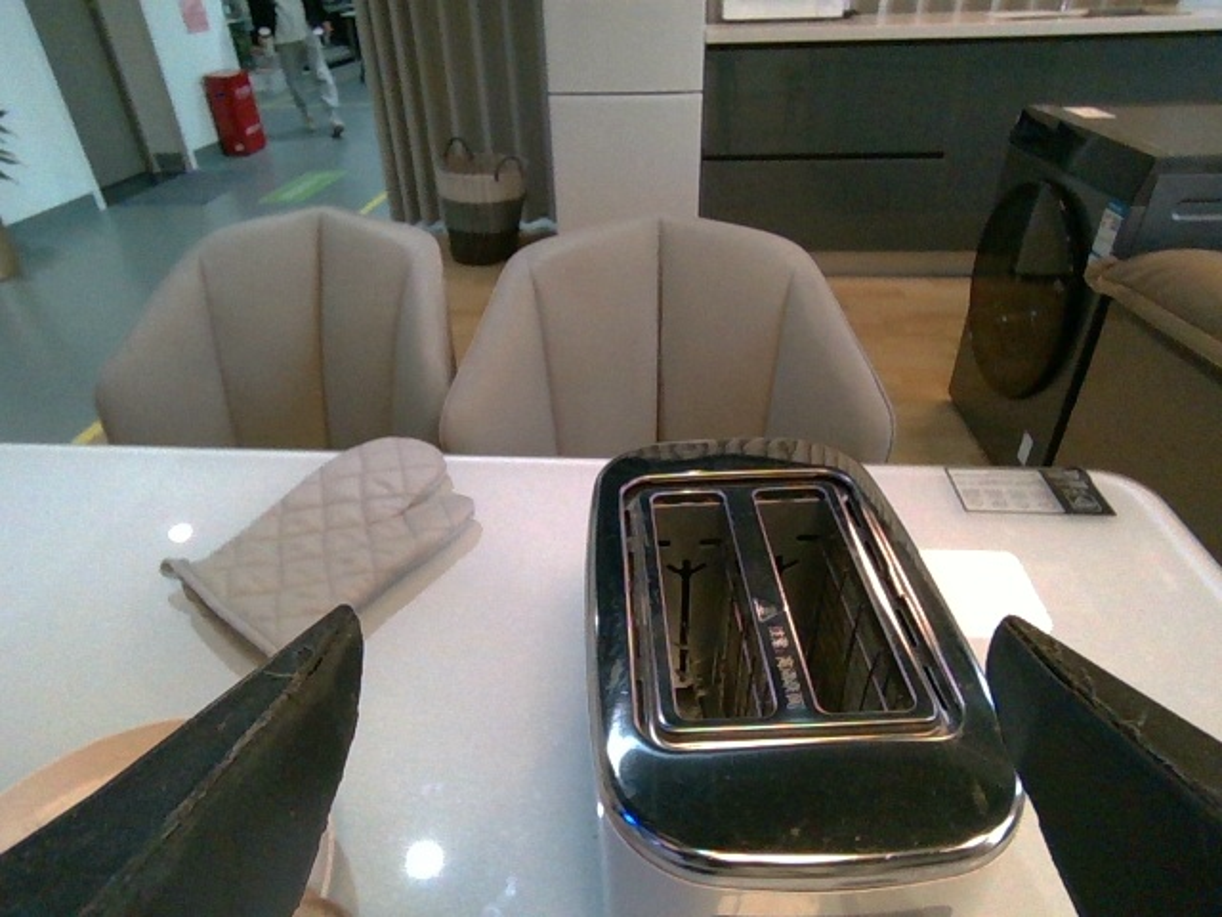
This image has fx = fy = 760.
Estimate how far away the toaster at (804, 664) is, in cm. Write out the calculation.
Physical span ≈ 15.2 cm
Opposite edges: (588, 688), (968, 646)
Apparent span = √((968 - 588)² + (688 - 646)²) = 382 px
Distance = focal length · physical span / apparent span = 760 · 15.2 / 382 = 30.2 cm
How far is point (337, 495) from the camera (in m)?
0.667
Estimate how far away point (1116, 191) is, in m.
1.521
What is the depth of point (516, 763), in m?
0.482
